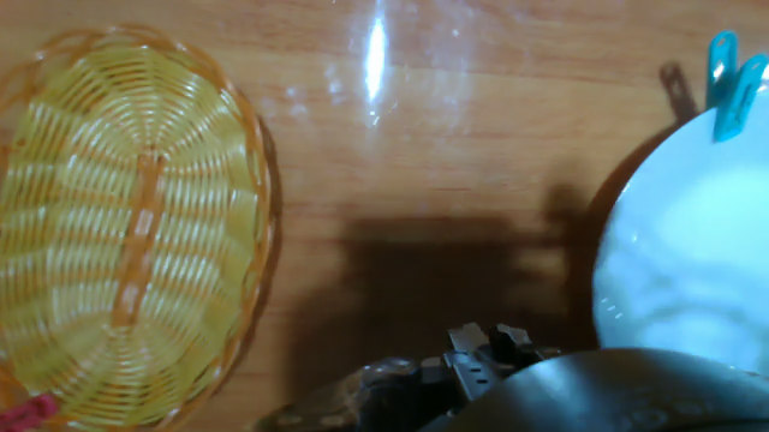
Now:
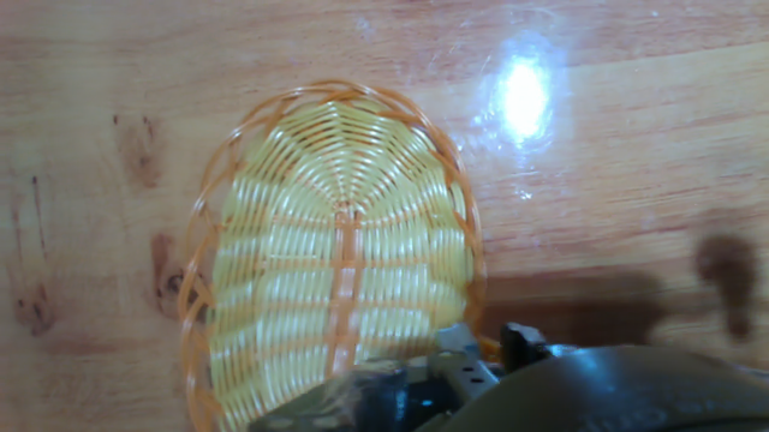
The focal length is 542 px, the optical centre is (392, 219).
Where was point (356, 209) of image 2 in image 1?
[160, 154]
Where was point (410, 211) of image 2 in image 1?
[213, 167]
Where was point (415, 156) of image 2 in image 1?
[221, 117]
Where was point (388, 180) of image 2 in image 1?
[196, 133]
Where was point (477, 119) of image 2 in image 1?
[291, 91]
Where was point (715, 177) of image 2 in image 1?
[478, 182]
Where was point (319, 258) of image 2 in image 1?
[117, 195]
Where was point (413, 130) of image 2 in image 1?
[222, 92]
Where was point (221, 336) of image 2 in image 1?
[6, 256]
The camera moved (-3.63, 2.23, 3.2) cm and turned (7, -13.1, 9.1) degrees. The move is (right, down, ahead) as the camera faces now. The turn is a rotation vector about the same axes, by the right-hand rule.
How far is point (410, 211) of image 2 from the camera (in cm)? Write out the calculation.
In image 1: (213, 167)
Lens distortion: small
Without the rotation = (213, 167) rotated by (-7, 13.1, -9.1) degrees = (342, 252)
Parallax in x = 342 − 410 = -68 px
Pixels from centre = 342 − 392 = -50 px
Depth = (focal length × move right − pixels from centre × move ahead) ÷ parallax = (542 × (-3.63) − (-50) × 3.2) ÷ (-68) = (-1967.46 − (-160)) ÷ (-68) = -1807.46 ÷ (-68) = 26.6 cm
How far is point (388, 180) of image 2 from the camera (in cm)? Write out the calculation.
In image 1: (196, 133)
Lens distortion: small
Without the rotation = (196, 133) rotated by (-7, 13.1, -9.1) degrees = (323, 223)
Parallax in x = 323 − 388 = -65 px
Pixels from centre = 323 − 392 = -69 px
Depth = (focal length × move right − pixels from centre × move ahead) ÷ parallax = (542 × (-3.63) − (-69) × 3.2) ÷ (-65) = (-1967.46 − (-220.8)) ÷ (-65) = -1746.66 ÷ (-65) = 26.9 cm
